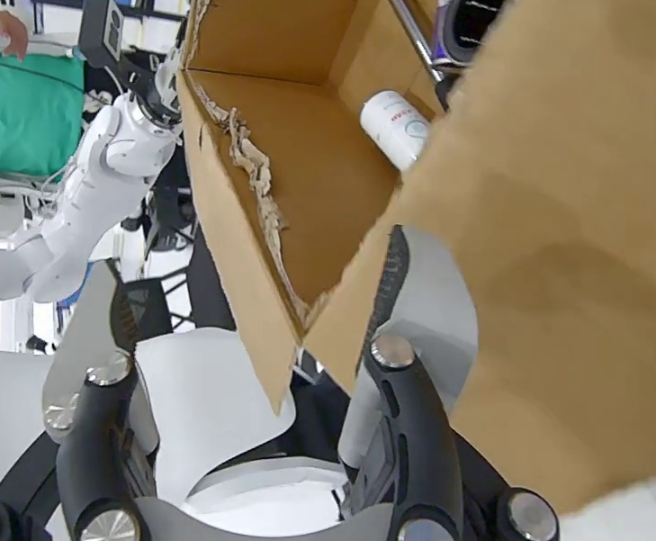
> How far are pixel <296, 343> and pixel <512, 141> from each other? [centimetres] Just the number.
15.0
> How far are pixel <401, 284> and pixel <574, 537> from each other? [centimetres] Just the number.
27.6
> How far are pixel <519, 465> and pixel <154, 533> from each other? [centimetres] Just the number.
14.5
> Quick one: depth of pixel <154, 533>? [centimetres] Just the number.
6.0
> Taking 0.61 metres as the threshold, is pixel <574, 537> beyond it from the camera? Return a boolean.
false
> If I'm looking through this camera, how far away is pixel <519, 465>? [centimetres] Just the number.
16.5
